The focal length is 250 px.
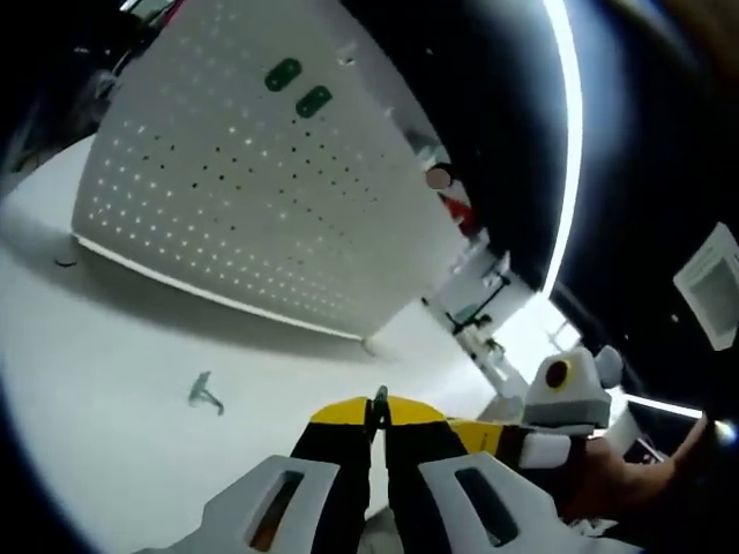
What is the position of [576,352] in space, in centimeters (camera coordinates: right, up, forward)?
(15.8, -5.4, 13.6)

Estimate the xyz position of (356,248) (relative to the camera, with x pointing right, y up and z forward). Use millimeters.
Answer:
(-29, 58, 419)

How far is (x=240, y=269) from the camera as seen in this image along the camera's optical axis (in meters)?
0.33

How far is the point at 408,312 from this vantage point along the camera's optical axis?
53.18 inches

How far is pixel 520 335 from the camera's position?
14.923 ft

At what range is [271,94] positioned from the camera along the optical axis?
192 mm

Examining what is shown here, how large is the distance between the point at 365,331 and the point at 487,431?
54.8 cm

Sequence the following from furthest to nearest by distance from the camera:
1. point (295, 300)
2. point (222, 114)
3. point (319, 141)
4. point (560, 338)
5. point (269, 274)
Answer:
point (560, 338)
point (295, 300)
point (269, 274)
point (319, 141)
point (222, 114)

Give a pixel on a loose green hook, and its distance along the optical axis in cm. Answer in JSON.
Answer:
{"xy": [206, 392], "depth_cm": 21.4}

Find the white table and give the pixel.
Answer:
(104,346)

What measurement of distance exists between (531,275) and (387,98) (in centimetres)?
462.2

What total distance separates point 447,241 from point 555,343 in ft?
17.70

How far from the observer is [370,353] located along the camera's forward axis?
62.6 centimetres

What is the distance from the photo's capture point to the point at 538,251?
3.88 m

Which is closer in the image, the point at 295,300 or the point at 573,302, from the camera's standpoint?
the point at 295,300

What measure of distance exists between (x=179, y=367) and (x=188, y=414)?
60 millimetres

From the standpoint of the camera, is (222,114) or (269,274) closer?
(222,114)

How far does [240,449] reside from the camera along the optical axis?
193 millimetres

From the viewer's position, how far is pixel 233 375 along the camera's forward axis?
0.877 feet

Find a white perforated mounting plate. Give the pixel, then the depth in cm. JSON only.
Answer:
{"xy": [243, 185], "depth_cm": 25.1}
